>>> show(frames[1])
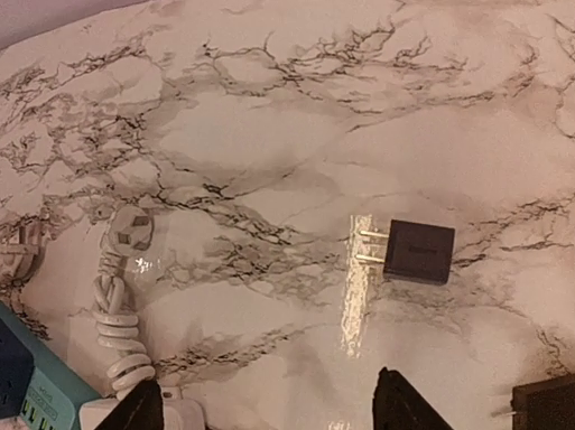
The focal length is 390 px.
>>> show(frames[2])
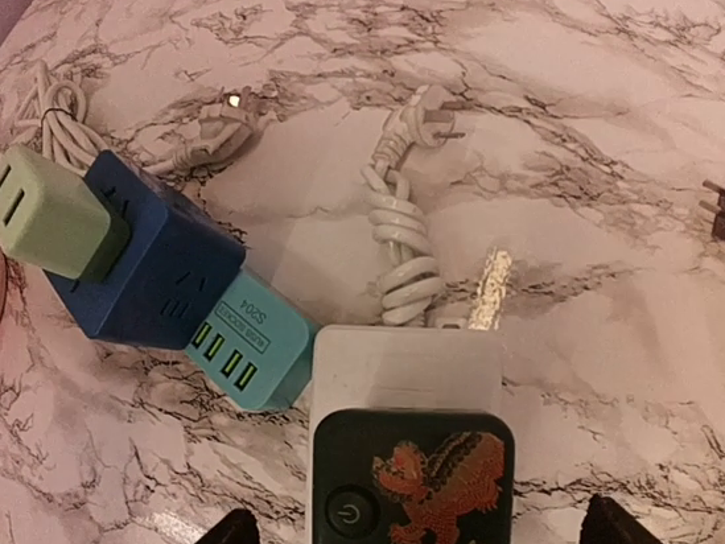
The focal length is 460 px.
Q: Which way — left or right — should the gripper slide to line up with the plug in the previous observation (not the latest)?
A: right
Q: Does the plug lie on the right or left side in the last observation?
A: left
